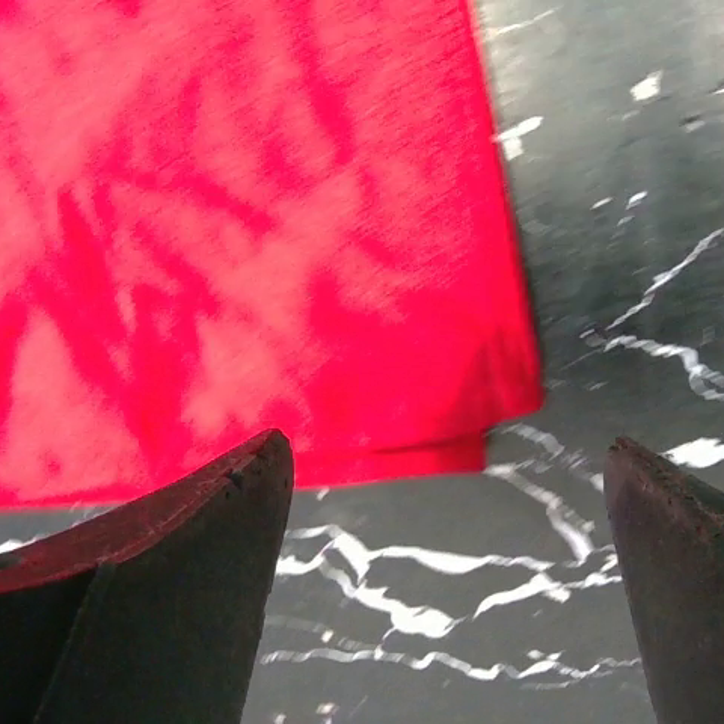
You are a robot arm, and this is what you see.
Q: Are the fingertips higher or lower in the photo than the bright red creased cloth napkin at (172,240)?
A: lower
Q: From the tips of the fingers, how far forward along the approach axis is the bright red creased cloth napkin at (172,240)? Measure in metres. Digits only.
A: 0.067
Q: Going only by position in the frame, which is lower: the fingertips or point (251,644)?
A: point (251,644)
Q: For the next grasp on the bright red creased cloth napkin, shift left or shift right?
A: left
